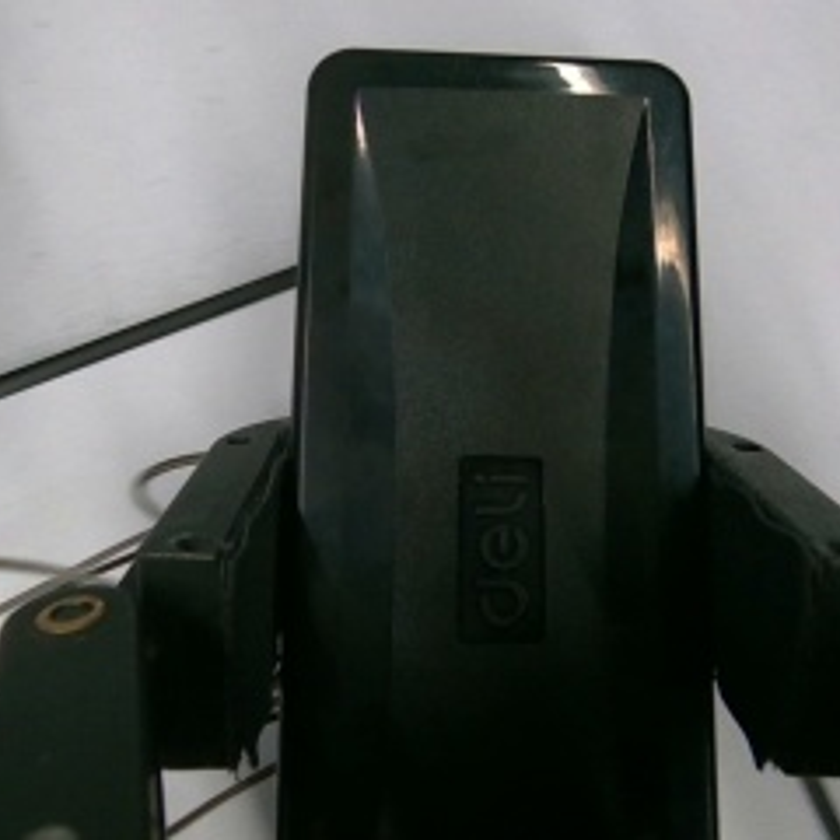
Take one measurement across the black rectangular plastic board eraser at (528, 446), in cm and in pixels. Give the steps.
Physical span ≈ 4.1 cm
Edges: (302, 446), (698, 446)
Span in pixels = 698 - 302 = 396 px
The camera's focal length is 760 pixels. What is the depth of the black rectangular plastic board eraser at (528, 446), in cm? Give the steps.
Depth = focal length * physical span / span in pixels = 760 * 4.1 / 396 = 7.9 cm
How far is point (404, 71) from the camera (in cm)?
8.4
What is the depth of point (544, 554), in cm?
7.7
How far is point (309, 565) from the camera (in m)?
0.08
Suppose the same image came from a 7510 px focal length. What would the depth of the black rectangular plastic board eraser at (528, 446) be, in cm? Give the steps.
Depth = focal length * physical span / span in pixels = 7510 * 4.1 / 396 = 77.8 cm
